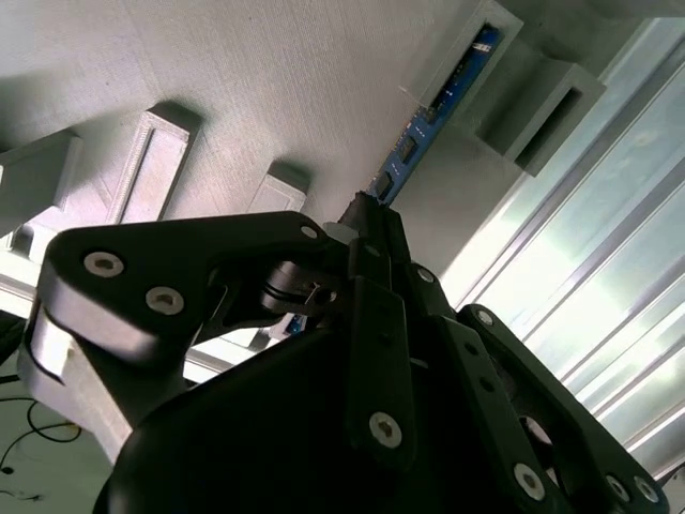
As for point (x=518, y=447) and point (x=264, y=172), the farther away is point (x=264, y=172).
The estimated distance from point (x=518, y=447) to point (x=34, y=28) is 18.9 cm.
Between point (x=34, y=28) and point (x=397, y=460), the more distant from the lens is point (x=34, y=28).
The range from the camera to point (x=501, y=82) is 15.4 cm.
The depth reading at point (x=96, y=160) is 16.6 cm.
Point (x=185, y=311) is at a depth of 7.4 cm.
